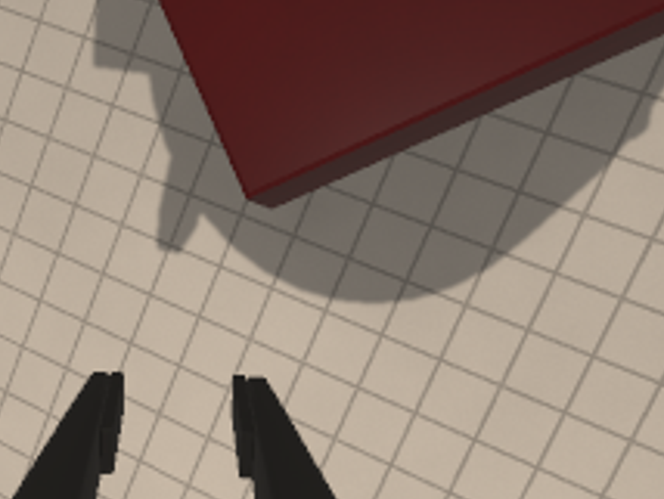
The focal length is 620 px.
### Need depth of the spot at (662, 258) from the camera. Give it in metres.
Somewhere near 0.158 metres.

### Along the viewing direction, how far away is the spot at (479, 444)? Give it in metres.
Roughly 0.158 metres from the viewpoint.

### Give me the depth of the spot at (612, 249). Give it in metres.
It's 0.157 metres away.

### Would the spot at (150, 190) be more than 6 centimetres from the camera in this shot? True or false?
True

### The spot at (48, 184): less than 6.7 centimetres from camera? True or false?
False

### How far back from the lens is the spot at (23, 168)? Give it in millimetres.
Close to 152 millimetres.

